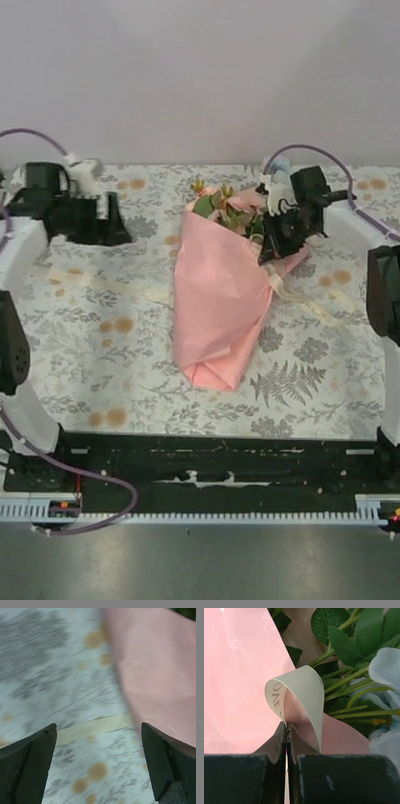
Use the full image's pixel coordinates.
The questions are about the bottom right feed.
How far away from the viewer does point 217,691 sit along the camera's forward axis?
0.605ft

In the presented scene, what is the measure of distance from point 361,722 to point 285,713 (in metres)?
0.060

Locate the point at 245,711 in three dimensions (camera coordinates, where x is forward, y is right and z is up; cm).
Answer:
(17.2, -6.2, -0.6)

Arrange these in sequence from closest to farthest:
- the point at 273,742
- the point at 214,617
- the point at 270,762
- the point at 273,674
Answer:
the point at 270,762, the point at 273,742, the point at 273,674, the point at 214,617

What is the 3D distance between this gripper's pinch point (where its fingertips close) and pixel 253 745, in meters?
0.054

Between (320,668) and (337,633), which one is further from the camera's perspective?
(320,668)

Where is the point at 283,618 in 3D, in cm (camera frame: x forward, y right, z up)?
(15.5, -1.9, 8.5)

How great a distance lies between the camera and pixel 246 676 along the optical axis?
16.2 cm

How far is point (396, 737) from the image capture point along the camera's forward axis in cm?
8.7

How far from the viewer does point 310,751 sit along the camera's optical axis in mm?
81

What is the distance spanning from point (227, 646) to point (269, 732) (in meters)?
0.103

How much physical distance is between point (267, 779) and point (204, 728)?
206mm

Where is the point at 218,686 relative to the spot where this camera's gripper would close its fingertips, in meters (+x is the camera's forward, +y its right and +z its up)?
(0.034, -0.084, 0.042)

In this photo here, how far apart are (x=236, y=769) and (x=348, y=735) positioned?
10.9 centimetres

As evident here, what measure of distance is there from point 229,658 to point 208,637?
0.040 meters

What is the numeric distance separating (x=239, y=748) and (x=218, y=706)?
58 mm

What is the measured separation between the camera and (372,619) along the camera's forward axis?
0.098m

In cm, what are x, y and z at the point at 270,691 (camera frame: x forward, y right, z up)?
(12.6, -2.5, 1.2)

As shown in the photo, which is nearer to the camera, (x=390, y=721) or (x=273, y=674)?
(x=390, y=721)

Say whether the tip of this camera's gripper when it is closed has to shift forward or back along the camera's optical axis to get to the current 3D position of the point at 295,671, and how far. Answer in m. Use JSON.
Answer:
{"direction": "back", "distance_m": 0.032}

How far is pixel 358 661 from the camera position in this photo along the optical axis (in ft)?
0.369

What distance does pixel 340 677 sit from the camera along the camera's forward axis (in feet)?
0.432

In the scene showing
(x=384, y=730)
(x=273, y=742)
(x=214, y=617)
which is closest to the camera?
(x=273, y=742)

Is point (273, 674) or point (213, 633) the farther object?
point (213, 633)

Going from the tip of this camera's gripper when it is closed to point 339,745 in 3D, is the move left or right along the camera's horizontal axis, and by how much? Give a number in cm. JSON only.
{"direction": "right", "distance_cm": 4.5}

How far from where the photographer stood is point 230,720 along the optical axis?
18.3 centimetres

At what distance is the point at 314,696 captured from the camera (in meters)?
0.111
